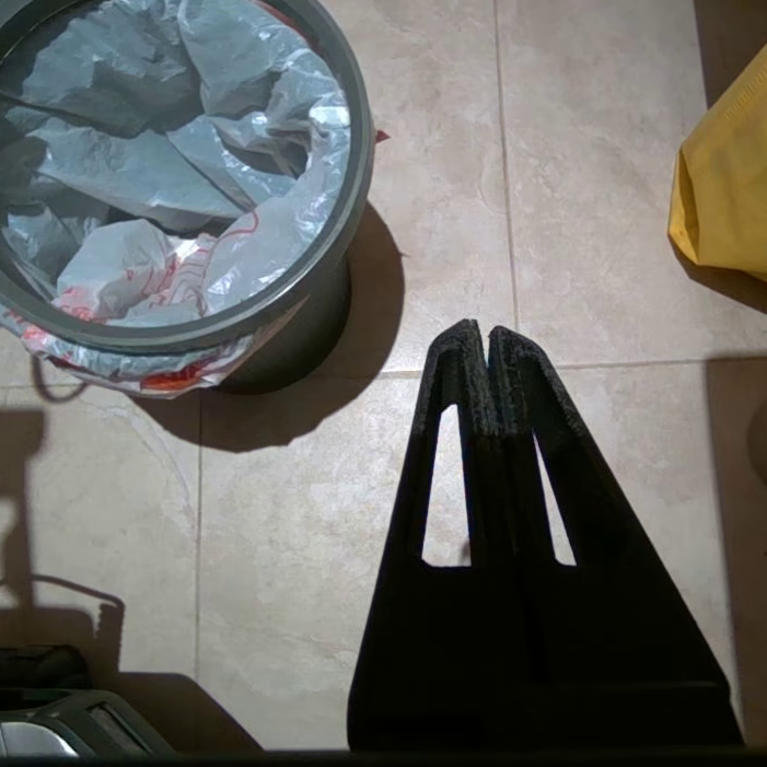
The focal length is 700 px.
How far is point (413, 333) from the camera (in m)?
0.681
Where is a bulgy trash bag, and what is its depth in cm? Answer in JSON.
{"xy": [162, 136], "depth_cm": 54.5}
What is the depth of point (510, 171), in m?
0.707
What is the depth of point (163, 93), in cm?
51.5
